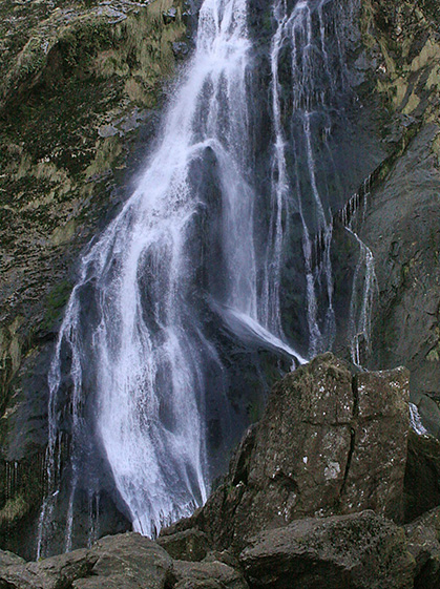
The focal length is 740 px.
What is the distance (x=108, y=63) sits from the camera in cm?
2712

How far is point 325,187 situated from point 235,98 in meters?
5.27

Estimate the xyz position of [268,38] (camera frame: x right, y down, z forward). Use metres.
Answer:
(1.75, -9.21, 26.85)

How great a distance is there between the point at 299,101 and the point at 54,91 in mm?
8741

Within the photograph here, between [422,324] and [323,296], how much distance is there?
3.19 metres

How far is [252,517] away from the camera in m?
12.7

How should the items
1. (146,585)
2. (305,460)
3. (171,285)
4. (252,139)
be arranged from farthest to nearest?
(252,139), (171,285), (305,460), (146,585)

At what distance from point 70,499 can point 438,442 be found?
821cm

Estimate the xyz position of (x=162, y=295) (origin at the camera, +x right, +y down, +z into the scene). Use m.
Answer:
(-1.55, 0.03, 20.17)

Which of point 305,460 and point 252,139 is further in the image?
point 252,139

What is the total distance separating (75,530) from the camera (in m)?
16.3

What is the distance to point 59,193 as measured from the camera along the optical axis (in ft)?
77.7

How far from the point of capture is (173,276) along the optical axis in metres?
20.6

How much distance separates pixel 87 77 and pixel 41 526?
16.6 metres

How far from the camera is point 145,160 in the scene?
24.1 m

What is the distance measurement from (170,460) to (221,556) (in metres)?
6.18

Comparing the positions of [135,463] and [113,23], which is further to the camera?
[113,23]

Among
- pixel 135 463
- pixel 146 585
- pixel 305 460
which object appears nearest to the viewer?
pixel 146 585

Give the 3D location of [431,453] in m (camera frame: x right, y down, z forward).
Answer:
(3.98, 2.99, 13.72)

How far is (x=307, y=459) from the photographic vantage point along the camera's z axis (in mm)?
12796

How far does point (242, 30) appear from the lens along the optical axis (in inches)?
1093

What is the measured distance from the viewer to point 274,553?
1007 centimetres

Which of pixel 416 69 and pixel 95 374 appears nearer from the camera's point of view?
pixel 95 374
